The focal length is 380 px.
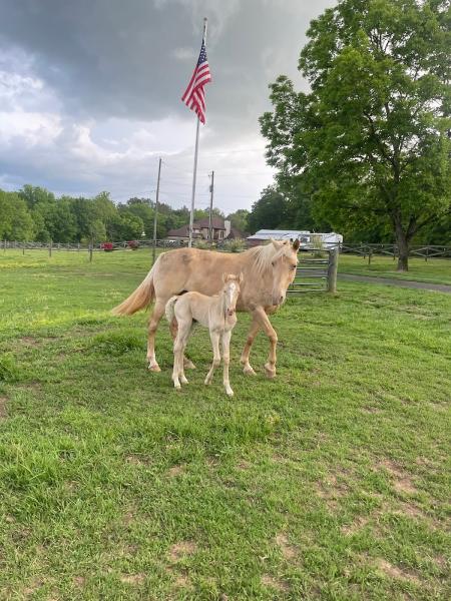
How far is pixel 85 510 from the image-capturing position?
2.48 m

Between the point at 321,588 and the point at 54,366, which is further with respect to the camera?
the point at 54,366

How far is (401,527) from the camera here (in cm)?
248

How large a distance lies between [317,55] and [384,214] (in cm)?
984

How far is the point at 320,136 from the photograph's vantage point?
2059cm

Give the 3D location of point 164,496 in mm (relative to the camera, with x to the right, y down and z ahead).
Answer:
(-419, 1353, 2646)

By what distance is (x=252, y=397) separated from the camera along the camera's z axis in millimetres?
4410

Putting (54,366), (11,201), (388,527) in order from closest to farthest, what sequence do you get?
(388,527) → (54,366) → (11,201)

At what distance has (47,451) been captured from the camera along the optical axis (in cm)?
303

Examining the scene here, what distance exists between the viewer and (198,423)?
364cm

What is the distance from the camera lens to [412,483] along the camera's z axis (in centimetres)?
297

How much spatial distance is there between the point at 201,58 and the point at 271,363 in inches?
440

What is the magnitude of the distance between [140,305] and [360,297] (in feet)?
25.9

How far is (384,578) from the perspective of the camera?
2.10 meters

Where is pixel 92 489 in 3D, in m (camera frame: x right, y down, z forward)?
(-0.92, 1.32, 2.67)

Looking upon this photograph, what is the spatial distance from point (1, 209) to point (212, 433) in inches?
3133

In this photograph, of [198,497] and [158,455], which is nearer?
[198,497]

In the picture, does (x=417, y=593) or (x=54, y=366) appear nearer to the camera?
(x=417, y=593)

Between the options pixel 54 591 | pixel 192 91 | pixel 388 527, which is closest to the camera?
pixel 54 591

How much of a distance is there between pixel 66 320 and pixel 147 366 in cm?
355

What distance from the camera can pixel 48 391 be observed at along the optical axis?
173 inches

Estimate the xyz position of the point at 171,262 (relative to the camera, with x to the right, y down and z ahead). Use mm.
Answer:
(-789, -553, 5641)

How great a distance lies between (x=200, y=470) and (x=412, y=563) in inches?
58.6
